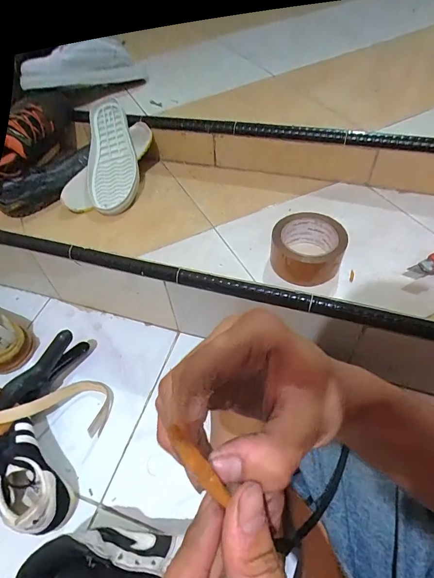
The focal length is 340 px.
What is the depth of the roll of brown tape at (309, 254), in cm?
49.9
